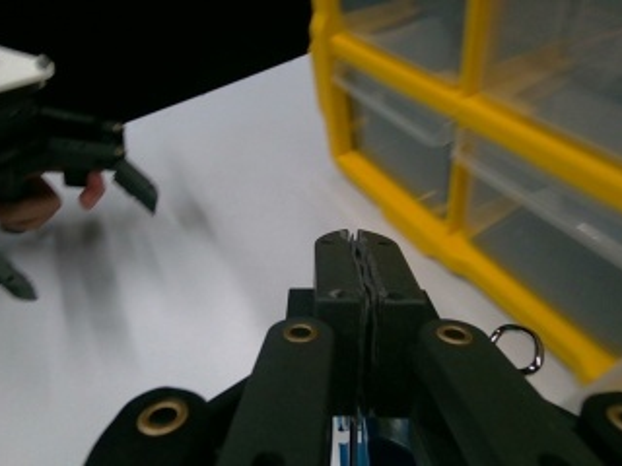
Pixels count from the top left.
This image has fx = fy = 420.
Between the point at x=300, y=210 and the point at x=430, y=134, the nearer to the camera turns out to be the point at x=430, y=134.
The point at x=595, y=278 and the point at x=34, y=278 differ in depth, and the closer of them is the point at x=595, y=278.
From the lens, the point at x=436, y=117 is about 22.3 cm away.
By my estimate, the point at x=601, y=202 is 16.0 cm from the camera.
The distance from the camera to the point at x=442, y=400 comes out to 6.2 cm.
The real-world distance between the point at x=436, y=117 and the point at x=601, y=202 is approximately 9.1 cm.
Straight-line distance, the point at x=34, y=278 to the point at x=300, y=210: 22.2 cm.
